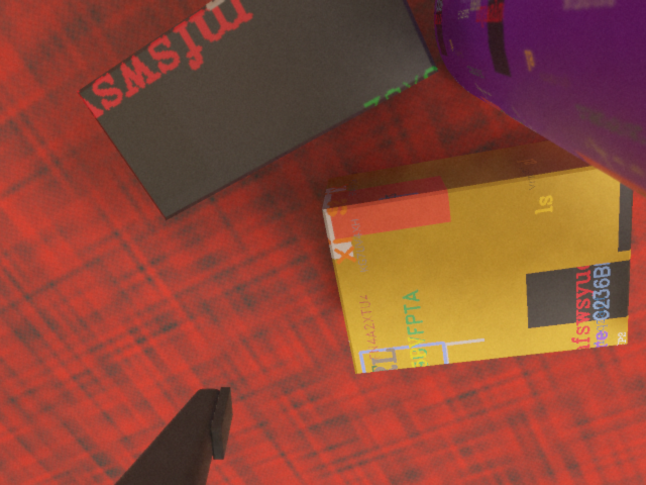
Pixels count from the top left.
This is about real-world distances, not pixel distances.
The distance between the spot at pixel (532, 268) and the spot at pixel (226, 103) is 94mm.
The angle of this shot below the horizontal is 67 deg.
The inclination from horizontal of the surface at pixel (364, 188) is 90 deg.
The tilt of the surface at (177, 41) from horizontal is 0 deg.
